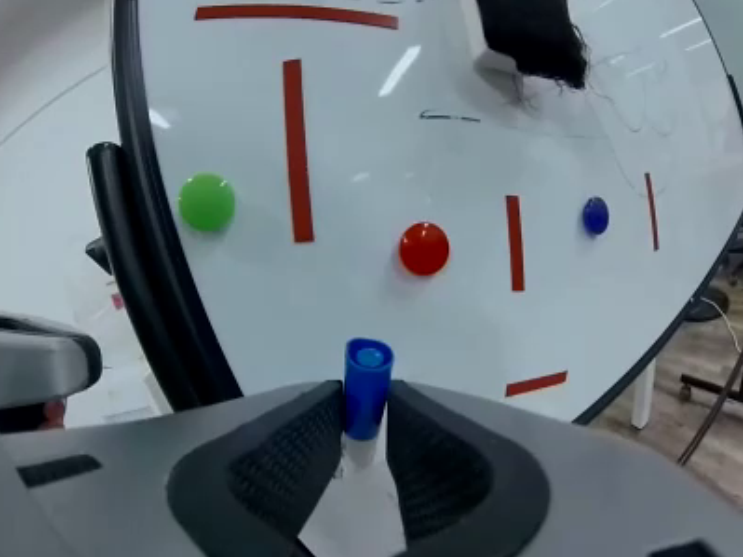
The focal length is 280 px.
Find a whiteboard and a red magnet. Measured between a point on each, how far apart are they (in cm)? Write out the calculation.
Whiteboard: pixel (604, 310), depth ≈ 19.6 cm
Red magnet: pixel (425, 250), depth ≈ 15.5 cm
Gap across the image ≈ 18.1 cm
Depth gap = 19.6 - 15.5 = 4.1 cm
Straight-line distance = sqrt(gap across the image^2 + depth gap^2) = sqrt(18.1^2 + 4.1^2) = 18.6 cm
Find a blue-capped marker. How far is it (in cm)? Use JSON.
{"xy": [365, 390], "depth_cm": 10.0}
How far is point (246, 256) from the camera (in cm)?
14.2
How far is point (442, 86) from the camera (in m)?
0.16
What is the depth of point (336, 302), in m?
0.15
